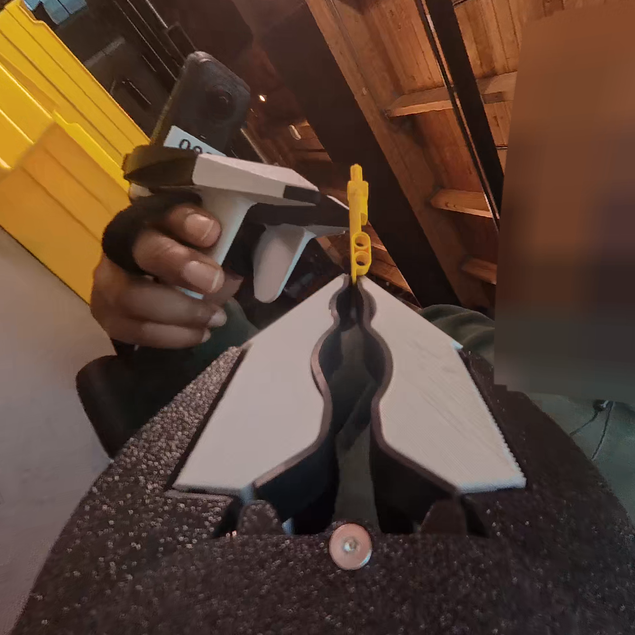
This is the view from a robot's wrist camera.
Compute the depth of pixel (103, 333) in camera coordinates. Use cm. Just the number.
35.4
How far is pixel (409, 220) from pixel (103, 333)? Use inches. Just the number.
179.7
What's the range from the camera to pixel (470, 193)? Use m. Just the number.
4.119
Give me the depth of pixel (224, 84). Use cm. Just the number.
25.0
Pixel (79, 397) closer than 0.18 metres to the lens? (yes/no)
no
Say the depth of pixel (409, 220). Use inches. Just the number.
177.6
